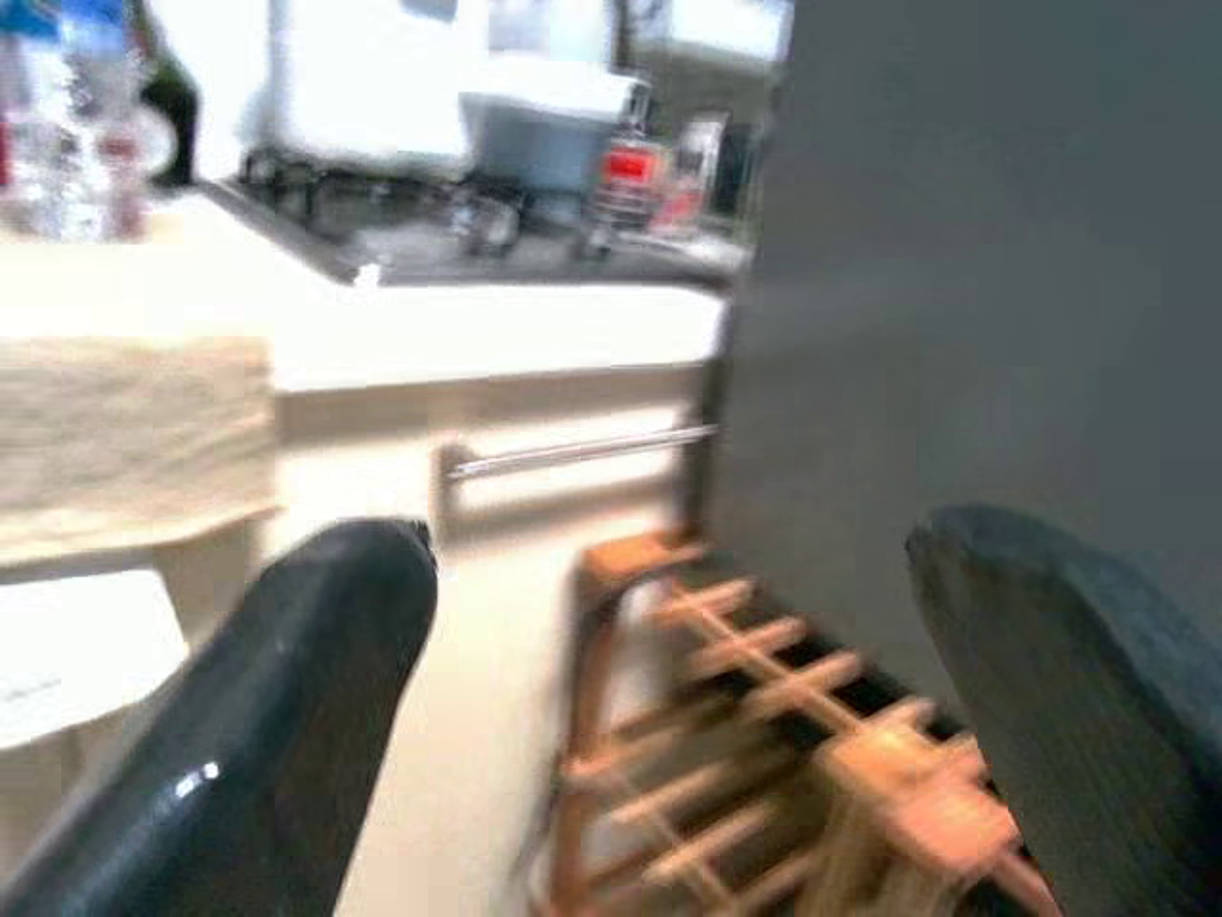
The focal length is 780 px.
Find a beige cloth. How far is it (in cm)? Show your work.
Location: (138, 444)
Edge pixels: (137, 339), (137, 545)
Size in the image = 545 − 339 = 206 px
Physical size ≈ 8.4 cm
Depth = focal length × physical size / size in the image = 780 × 8.4 / 206 = 31.8 cm
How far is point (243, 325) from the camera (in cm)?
31.2
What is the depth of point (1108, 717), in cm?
6.5
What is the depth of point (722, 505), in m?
0.476
